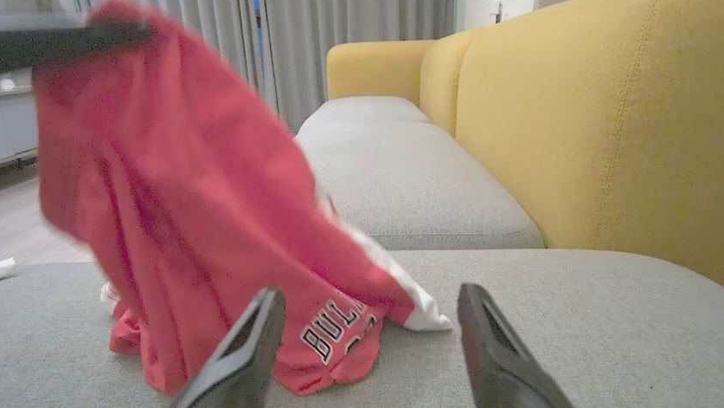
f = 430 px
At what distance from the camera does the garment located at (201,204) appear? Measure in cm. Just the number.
23.2
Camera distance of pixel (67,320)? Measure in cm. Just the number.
34.3
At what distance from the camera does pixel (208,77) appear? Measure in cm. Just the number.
24.8
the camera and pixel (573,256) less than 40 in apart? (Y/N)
Y
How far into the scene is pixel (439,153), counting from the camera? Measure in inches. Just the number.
41.5
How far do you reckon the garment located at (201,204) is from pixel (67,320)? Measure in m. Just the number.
0.216
